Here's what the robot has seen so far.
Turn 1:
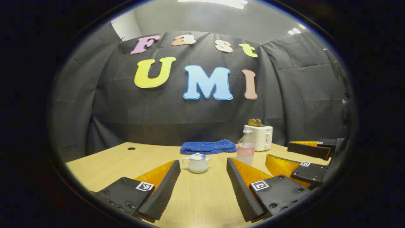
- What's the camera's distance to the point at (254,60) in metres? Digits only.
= 0.813
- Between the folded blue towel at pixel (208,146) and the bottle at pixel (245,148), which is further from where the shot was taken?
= folded blue towel
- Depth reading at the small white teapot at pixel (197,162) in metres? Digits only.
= 0.348
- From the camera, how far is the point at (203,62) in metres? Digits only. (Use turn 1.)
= 0.763
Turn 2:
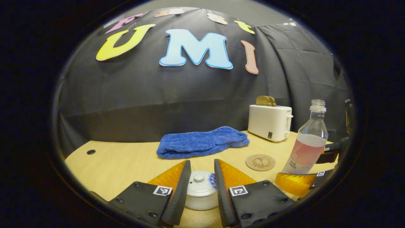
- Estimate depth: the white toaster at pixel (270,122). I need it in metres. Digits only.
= 0.374
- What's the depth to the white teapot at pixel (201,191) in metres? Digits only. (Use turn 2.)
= 0.096
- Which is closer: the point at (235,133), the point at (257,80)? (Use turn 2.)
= point at (235,133)
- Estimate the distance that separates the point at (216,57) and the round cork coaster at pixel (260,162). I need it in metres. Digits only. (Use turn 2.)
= 0.566
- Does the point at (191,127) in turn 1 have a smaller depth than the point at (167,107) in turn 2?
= no
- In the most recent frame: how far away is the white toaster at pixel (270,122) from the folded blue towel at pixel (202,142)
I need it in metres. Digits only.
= 0.312
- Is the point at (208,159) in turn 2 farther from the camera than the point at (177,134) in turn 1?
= no
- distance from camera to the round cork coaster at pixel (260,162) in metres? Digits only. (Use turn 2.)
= 0.235
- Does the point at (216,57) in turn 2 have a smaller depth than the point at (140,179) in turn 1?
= no
